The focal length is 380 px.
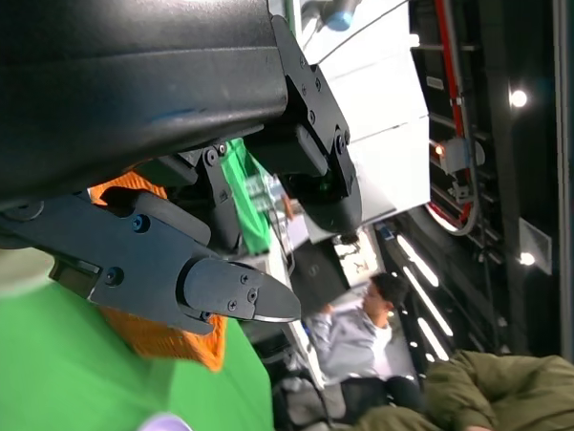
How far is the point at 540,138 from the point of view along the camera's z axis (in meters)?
3.306

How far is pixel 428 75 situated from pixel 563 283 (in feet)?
9.199

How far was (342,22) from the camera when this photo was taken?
1.672 meters

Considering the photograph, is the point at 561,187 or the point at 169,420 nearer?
the point at 169,420

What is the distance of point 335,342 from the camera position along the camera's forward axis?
1.967 metres

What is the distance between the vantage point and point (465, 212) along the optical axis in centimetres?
494.7

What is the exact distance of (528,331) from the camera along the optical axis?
13.965 ft

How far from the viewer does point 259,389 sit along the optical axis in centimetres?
80.7

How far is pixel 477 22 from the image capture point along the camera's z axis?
3.517 meters

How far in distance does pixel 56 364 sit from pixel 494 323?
18.664 ft

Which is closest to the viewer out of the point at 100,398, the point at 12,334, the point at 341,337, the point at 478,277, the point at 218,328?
the point at 12,334

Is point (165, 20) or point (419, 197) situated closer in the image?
point (165, 20)

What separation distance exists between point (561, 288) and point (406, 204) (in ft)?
6.953

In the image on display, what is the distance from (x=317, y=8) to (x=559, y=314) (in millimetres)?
4085

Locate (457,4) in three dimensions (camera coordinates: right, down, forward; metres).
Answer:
(1.630, -2.025, 3.502)

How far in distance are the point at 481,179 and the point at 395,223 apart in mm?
1688

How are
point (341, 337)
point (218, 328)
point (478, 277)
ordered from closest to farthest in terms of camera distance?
point (218, 328)
point (341, 337)
point (478, 277)

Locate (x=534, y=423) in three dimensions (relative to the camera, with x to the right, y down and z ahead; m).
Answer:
(0.453, 0.382, 0.665)

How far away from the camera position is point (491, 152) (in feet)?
13.672

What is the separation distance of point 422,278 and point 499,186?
2.239 m

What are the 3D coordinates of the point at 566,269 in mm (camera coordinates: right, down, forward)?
(2509, 480, 3251)

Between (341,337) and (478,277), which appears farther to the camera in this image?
(478,277)

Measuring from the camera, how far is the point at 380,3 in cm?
183.9
